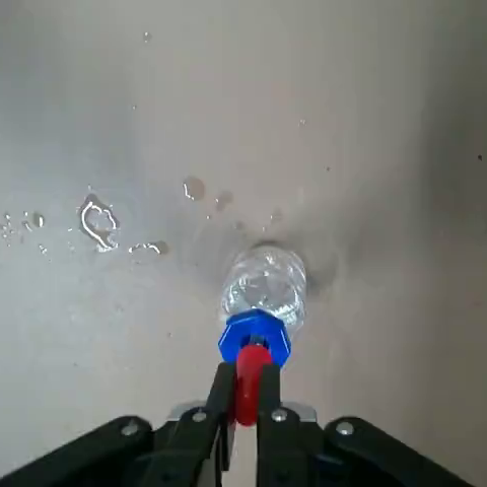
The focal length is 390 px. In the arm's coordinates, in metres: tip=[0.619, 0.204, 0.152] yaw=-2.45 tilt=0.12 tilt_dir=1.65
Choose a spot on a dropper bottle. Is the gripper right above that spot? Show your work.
Dropper bottle: at (264, 290)
Spot straight below the gripper: (259, 345)
Offset right in the picture ~ -0.002 m
Offset up in the picture ~ 0.012 m
Picture right, in the arm's axes = (cos(yaw), sin(yaw)) = (cos(-2.45), sin(-2.45)) = (-0.770, -0.638)
Picture up, in the arm's axes = (-sin(yaw), cos(yaw)) = (0.638, -0.770)
Move = offset right * picture right + offset up * picture up = -0.002 * (-0.770, -0.638) + 0.012 * (0.638, -0.770) = (0.009, -0.008) m
New position = tip + move = (0.619, 0.204) + (0.009, -0.008) = (0.628, 0.196) m
Length of the move = sqrt(0.009**2 + (-0.008)**2) = 0.012 m
Lined up (within 0.02 m)? 0.012 < 0.02, so yes
